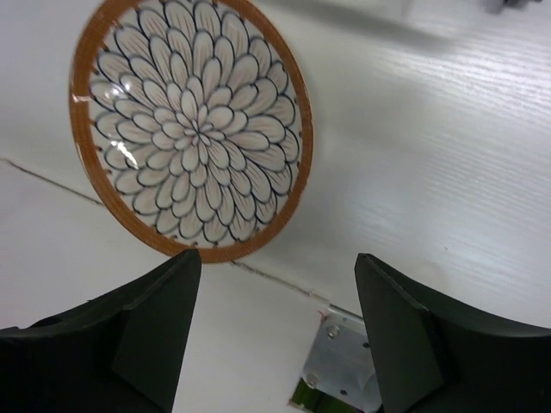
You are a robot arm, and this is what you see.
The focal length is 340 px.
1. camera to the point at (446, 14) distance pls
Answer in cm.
19.8 centimeters
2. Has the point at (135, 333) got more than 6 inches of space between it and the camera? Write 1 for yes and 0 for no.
0
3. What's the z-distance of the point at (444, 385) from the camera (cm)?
7.1 centimeters
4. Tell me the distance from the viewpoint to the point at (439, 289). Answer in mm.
256 millimeters
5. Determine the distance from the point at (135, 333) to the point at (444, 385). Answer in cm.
7.3 centimeters
